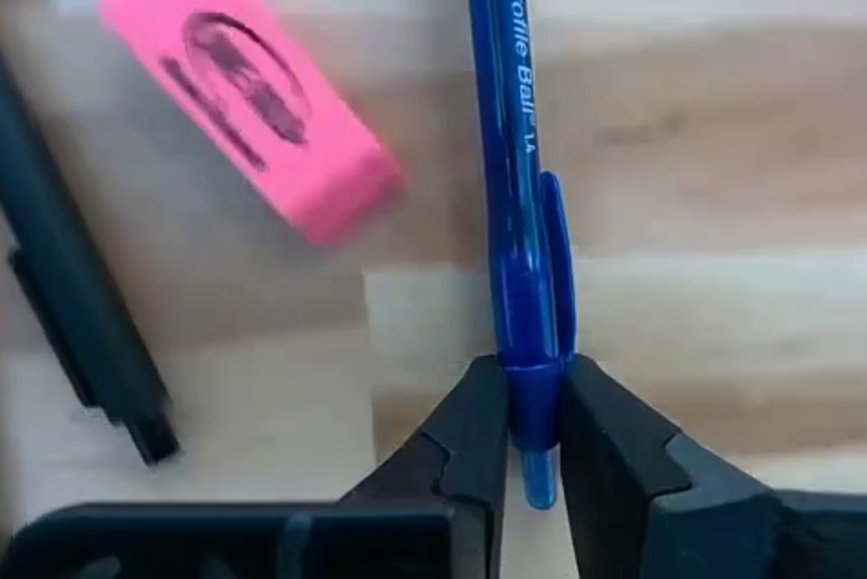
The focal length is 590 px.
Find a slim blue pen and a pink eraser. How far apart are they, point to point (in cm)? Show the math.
Slim blue pen: at (532, 280), depth: about 9.7 cm
Pink eraser: at (236, 73), depth: about 9.6 cm
Difference across the image: about 5.9 cm
Depth difference = 9.7 - 9.6 = 0.1 cm
Straight-line distance = sqrt(difference across the image^2 + depth difference^2) = sqrt(5.9^2 + 0.1^2) = 5.9 cm
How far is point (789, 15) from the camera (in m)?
0.112
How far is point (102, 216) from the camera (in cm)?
10.1
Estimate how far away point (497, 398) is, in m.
0.087
